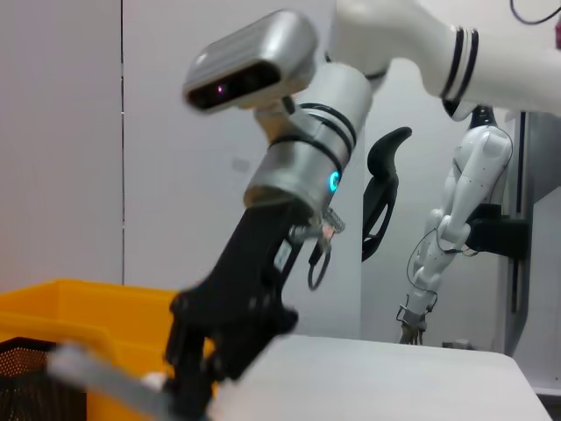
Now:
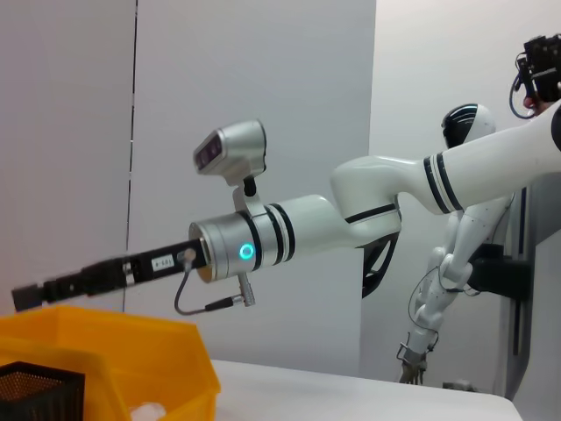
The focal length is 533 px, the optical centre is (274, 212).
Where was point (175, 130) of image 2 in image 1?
[167, 98]
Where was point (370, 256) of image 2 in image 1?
[369, 218]
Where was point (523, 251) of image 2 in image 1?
[521, 209]
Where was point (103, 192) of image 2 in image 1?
[96, 164]
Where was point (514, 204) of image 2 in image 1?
[512, 163]
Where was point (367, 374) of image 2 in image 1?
[368, 337]
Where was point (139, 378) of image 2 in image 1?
[142, 349]
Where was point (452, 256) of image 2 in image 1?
[450, 217]
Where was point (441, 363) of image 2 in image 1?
[440, 324]
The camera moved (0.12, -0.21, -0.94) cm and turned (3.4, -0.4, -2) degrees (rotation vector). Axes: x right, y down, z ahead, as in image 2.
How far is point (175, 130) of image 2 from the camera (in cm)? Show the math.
Same point in image 1: (167, 98)
Lens distortion: small
Without the rotation = (167, 98) rotated by (-3.4, 0.4, 2) degrees = (175, 127)
Disparity in y = 127 - 130 = -3 px, too small to triangulate
Estimated depth: about 88.4 cm
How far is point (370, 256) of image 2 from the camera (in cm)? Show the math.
Same point in image 1: (369, 218)
Lens distortion: small
Without the rotation = (369, 218) rotated by (-3.4, 0.4, 2) degrees = (372, 253)
Disparity in y = 253 - 256 = -3 px, too small to triangulate
Estimated depth: about 201.4 cm
